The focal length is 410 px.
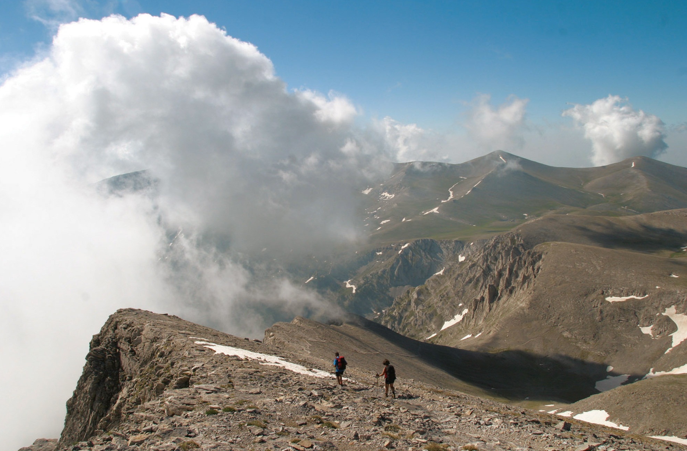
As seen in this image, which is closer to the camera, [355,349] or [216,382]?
[216,382]

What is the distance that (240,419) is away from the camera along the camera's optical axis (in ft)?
53.4

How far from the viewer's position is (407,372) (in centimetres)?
6949

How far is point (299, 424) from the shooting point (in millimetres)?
16583

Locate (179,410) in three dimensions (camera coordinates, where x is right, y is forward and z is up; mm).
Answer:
(-6943, 17144, -7867)

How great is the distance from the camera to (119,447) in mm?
14682

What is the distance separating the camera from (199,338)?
113 feet

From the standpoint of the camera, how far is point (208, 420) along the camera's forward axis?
16.0m

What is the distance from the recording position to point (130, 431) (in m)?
16.2

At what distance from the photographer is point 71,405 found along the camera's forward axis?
122 ft

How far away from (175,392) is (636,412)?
65.5 meters

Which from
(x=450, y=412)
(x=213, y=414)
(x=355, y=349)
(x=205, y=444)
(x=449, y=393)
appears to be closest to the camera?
(x=205, y=444)

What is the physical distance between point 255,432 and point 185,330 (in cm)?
2558

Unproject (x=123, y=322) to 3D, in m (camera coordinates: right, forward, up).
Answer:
(-21.49, 39.59, -9.61)

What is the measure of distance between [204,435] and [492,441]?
1164cm

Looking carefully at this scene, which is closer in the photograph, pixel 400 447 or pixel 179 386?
pixel 400 447

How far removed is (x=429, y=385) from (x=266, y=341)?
1239 inches

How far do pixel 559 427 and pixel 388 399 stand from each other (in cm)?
869

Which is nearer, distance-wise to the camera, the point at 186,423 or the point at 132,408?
the point at 186,423

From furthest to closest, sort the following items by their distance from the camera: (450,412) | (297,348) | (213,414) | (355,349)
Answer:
(355,349) > (297,348) > (450,412) > (213,414)

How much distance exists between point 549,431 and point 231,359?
19.0m

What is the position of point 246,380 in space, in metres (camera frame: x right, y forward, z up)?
(-5.38, 22.49, -8.68)

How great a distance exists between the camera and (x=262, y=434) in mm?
15169
